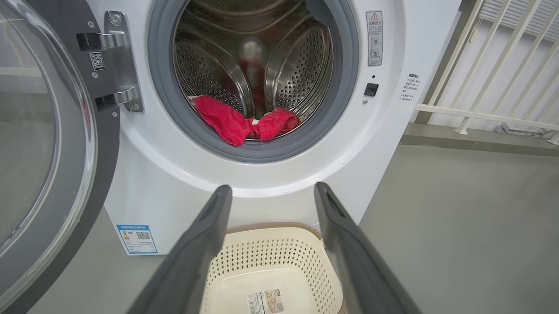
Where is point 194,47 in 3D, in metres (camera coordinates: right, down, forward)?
(-0.213, -0.264, 0.533)

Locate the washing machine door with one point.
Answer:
(107, 161)

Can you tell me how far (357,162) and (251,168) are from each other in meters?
0.21

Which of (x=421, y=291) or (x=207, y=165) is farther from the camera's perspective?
(x=421, y=291)

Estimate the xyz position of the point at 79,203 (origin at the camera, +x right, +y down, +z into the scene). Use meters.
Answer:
(-0.184, 0.047, 0.191)

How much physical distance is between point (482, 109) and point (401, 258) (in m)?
1.32

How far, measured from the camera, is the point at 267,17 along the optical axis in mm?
522

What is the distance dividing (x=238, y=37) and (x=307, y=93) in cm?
26.1

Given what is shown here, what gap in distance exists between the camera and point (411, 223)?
0.70 metres

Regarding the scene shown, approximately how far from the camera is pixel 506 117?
4.391 ft

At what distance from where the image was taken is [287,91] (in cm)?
66.9

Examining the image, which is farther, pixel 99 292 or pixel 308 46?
pixel 308 46

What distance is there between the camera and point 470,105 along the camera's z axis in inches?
50.53

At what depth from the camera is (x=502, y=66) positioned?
111.7 centimetres

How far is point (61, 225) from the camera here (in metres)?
0.18

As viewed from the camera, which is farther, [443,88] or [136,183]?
[443,88]

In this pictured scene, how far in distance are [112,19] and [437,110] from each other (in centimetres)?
156.6

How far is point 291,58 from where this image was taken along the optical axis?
0.62 metres
